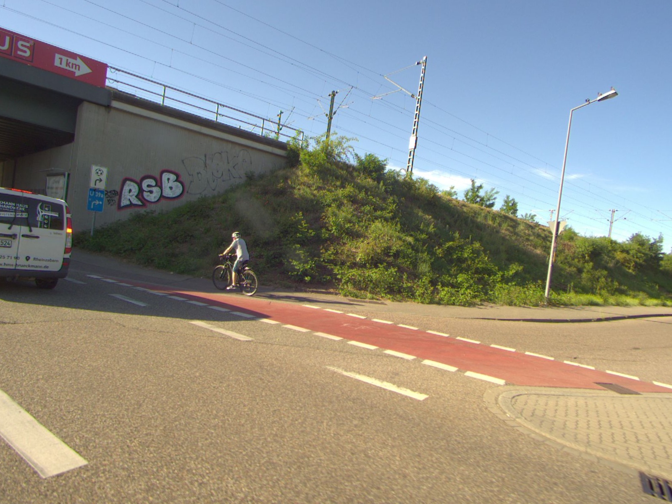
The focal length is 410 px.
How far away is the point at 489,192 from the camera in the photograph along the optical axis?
52.5m

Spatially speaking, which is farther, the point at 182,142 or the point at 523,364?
the point at 182,142

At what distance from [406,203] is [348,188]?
533 cm

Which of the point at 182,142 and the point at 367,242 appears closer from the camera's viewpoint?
the point at 367,242

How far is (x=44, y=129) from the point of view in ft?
65.6

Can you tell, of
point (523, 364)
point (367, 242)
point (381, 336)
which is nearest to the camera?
point (523, 364)

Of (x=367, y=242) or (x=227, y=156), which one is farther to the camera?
(x=227, y=156)

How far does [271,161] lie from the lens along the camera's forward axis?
2344cm

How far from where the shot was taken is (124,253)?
51.1 ft

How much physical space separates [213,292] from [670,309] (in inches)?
1220

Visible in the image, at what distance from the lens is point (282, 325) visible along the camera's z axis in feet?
25.4

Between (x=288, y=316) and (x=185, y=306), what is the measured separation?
82.4 inches

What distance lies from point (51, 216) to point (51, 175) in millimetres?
15703

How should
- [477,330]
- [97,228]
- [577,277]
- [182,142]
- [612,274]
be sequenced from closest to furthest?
[477,330] < [97,228] < [182,142] < [577,277] < [612,274]

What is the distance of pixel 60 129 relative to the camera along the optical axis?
19274 mm

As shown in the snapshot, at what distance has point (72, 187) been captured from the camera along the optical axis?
18.3 m

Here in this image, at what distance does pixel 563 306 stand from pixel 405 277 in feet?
26.9

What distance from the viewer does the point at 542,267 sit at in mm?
28448

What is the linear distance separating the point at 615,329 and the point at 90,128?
2196 centimetres

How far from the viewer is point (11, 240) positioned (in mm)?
7527

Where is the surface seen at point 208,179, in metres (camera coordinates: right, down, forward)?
(-6.54, -3.55, 21.47)

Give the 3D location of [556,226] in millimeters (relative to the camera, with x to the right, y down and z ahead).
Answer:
(9605, -1076, 17845)

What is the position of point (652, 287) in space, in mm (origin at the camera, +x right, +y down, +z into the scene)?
(32137, 3518, 41223)
